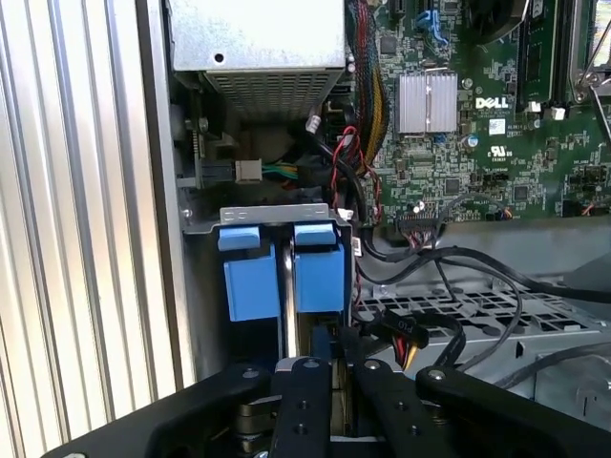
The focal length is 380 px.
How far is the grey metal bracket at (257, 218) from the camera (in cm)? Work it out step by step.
True size ≈ 6.0 cm
Opposite edges: (198, 222), (337, 214)
Apparent size = √((337 - 198)² + (222 - 214)²) = 139 px
Depth = focal length × true size / apparent size = 380 × 6.0 / 139 = 16.4 cm
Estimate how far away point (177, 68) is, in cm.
13.5
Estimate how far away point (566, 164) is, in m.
0.31
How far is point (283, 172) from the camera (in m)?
0.23
